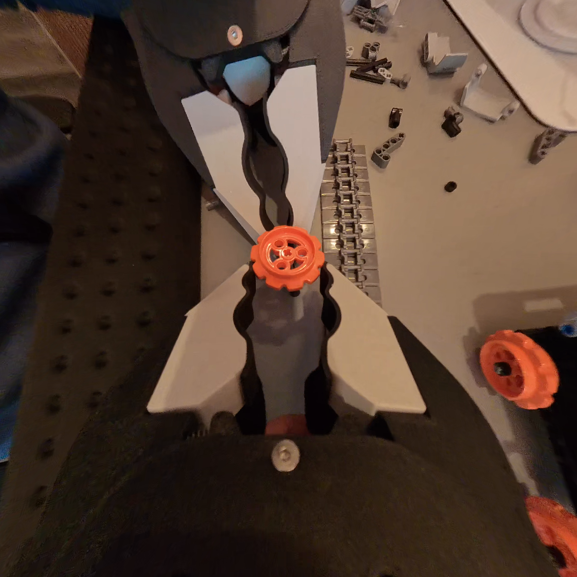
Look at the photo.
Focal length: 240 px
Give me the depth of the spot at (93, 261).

The spot at (93, 261) has a depth from the camera of 15.7 cm.

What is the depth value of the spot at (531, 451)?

Looking through the camera, the spot at (531, 451) is about 13.9 cm away.

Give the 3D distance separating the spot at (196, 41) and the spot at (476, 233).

In the real scene, the spot at (196, 41) and the spot at (476, 233) are separated by 20.2 cm, point to point.

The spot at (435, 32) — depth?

In this image, the depth of the spot at (435, 32) is roughly 23.7 cm.

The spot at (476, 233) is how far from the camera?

Looking through the camera, the spot at (476, 233) is about 17.8 cm away.

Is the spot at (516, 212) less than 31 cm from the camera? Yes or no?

yes

